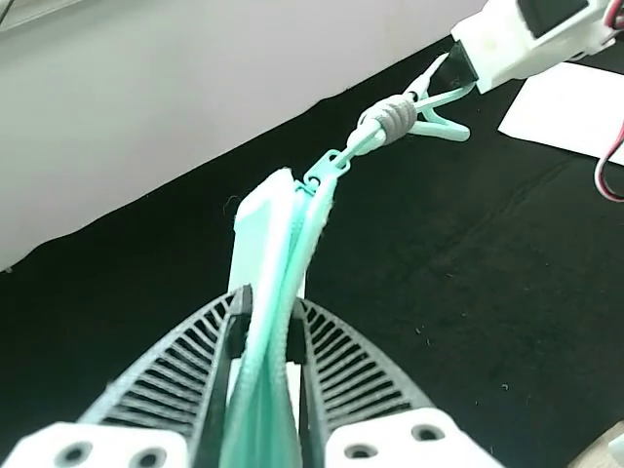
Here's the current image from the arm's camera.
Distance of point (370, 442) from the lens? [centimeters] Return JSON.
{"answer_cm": 7.5}

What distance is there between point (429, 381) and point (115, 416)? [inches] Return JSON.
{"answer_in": 16.2}

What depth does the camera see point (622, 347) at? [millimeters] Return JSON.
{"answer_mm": 420}

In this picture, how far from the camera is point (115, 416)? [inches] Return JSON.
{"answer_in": 3.2}

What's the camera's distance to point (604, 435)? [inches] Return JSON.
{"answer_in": 14.4}

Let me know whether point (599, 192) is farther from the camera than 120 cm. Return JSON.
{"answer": false}

